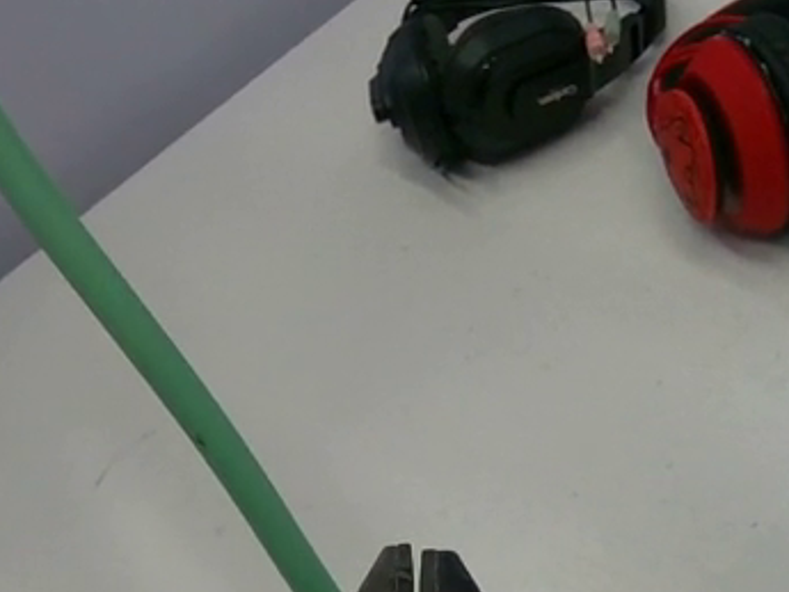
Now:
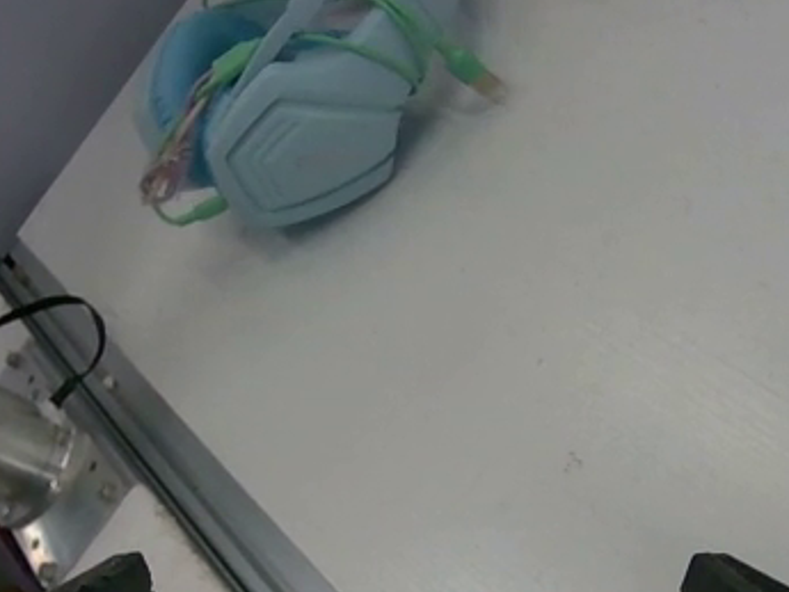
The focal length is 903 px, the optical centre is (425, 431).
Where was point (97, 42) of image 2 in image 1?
[1, 214]
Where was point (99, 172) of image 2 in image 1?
out of view
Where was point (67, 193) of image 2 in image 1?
out of view
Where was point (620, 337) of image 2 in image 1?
out of view
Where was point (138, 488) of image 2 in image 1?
out of view
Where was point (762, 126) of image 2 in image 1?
[718, 532]
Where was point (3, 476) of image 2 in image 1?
out of view
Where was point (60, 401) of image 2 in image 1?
out of view
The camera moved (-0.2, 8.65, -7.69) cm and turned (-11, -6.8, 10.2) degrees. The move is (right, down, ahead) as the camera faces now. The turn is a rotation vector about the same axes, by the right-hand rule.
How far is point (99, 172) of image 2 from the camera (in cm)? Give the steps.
In image 1: out of view, so can't triangulate
Depth ≈ 70.9 cm
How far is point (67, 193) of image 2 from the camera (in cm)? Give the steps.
In image 1: out of view, so can't triangulate
Depth ≈ 72.5 cm
